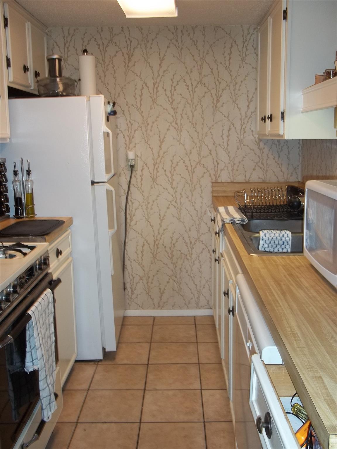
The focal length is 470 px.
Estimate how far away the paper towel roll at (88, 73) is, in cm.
298.9
